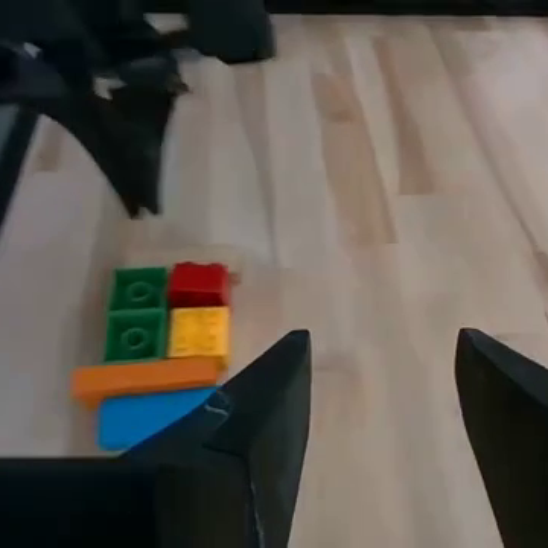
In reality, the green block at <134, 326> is 3 cm wide.
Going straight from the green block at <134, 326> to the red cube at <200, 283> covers 4 cm.
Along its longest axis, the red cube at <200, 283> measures 3 cm.
